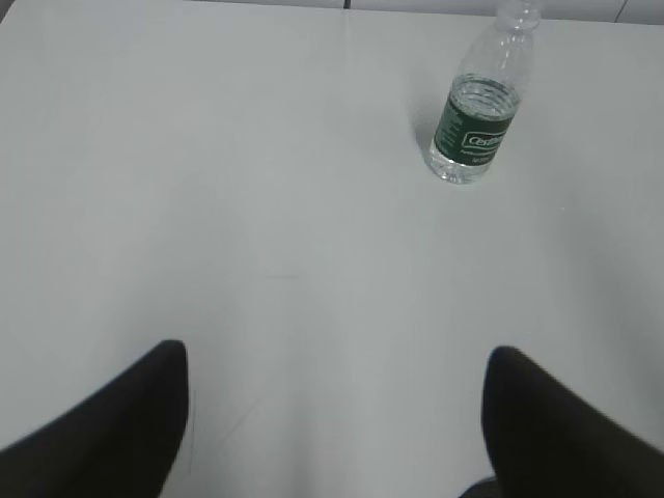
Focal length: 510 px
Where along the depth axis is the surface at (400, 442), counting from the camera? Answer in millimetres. ~327 millimetres
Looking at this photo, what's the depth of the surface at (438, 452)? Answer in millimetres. ~325 millimetres
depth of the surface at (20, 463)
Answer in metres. ~0.071 metres
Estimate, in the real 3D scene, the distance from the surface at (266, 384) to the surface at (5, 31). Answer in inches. ~20.2 inches
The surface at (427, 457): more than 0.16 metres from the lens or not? Yes
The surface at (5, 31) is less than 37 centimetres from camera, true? No
